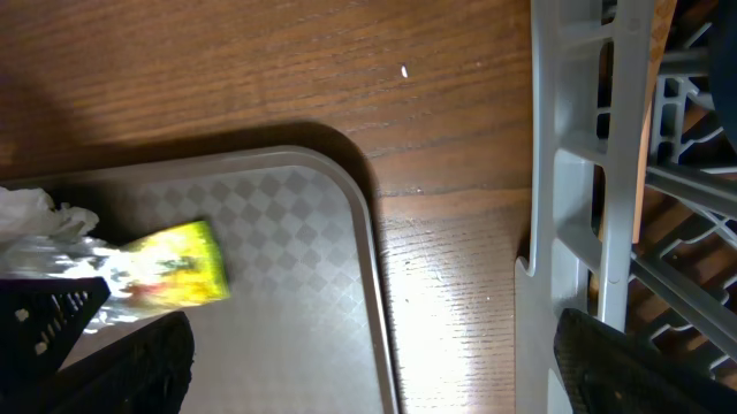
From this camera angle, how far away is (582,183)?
15.3 cm

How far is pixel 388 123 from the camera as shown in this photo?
8.72 inches

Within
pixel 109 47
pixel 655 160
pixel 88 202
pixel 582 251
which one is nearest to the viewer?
pixel 582 251

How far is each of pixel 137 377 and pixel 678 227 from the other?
0.251 m

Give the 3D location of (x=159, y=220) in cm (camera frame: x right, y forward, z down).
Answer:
(-14.5, 26.2, 1.0)

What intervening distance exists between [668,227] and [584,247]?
0.358 feet

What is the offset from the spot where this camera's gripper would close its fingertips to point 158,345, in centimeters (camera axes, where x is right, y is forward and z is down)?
(-4.5, -1.4, -0.4)

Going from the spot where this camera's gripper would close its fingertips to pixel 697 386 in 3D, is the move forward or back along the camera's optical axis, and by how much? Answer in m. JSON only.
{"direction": "back", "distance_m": 0.037}

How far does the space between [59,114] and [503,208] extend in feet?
0.987

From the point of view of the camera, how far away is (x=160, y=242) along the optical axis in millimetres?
260

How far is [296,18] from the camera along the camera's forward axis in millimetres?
212

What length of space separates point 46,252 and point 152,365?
245mm

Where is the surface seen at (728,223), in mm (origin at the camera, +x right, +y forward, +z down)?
(186, 189, 9)

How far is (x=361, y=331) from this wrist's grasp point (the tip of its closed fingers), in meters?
0.178

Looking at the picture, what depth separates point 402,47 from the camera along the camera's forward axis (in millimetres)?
208

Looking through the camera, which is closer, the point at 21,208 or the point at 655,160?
the point at 655,160

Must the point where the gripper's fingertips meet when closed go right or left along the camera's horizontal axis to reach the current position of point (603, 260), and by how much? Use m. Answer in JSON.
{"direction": "right", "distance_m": 0.080}

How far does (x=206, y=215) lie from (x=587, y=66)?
0.762 feet

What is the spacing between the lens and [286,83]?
224 mm

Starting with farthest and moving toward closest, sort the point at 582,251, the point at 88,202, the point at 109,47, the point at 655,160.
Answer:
the point at 88,202 > the point at 109,47 > the point at 655,160 > the point at 582,251

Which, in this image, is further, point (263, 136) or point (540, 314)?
point (263, 136)

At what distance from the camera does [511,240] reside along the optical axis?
23.2cm

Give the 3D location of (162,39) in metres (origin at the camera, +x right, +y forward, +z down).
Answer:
(-0.124, 0.227, -0.102)

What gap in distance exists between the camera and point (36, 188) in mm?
266

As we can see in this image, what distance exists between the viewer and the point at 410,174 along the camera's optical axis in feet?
0.751

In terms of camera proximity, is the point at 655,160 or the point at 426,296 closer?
the point at 655,160

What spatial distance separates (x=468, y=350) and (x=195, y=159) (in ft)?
0.738
